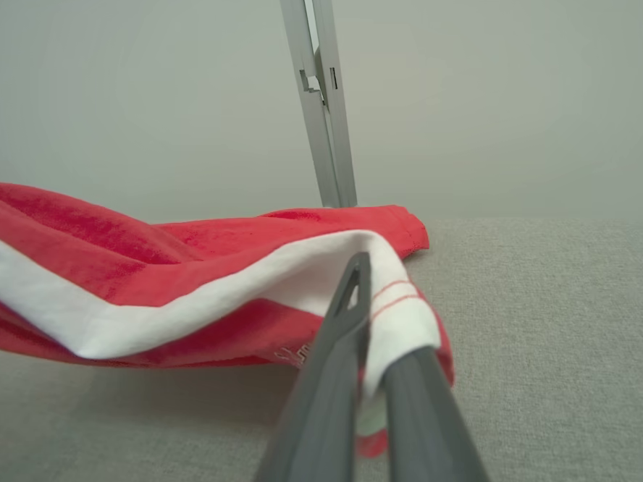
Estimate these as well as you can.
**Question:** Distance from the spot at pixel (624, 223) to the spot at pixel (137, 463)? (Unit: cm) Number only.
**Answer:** 44.8

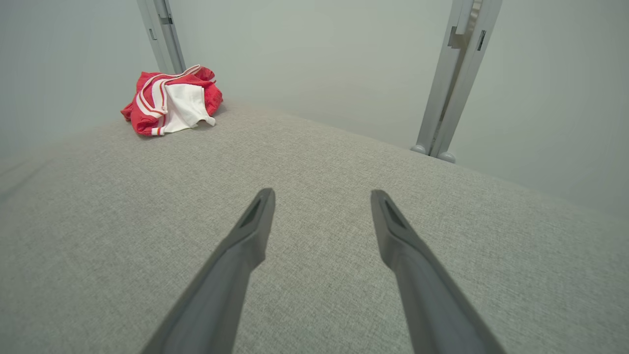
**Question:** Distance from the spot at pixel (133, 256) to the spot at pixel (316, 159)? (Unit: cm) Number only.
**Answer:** 20.7

